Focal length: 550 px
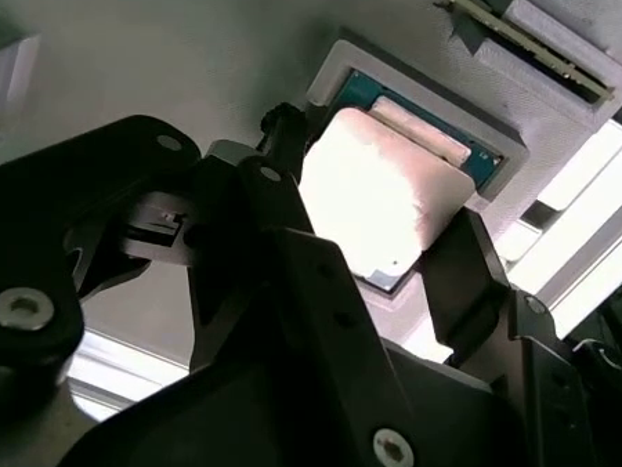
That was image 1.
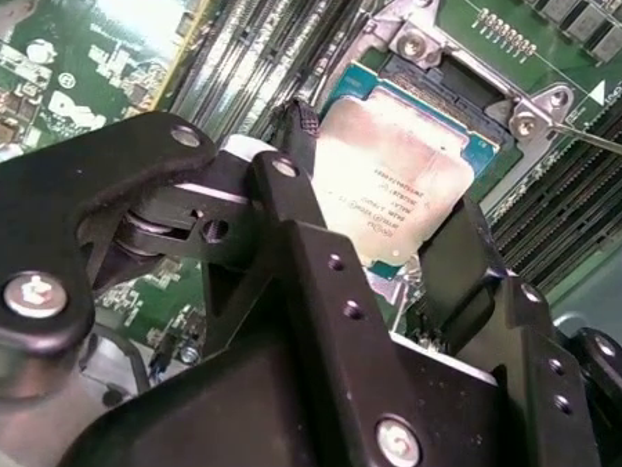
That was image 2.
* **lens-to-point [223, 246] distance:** 11.2 centimeters
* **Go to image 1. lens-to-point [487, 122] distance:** 13.7 centimeters
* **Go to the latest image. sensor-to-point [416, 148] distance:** 14.2 centimeters
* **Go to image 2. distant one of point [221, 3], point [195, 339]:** point [195, 339]
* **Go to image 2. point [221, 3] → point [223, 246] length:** 9.1 centimeters
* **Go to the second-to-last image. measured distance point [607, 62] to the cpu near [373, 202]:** 6.4 centimeters
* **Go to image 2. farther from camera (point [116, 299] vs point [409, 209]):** point [116, 299]
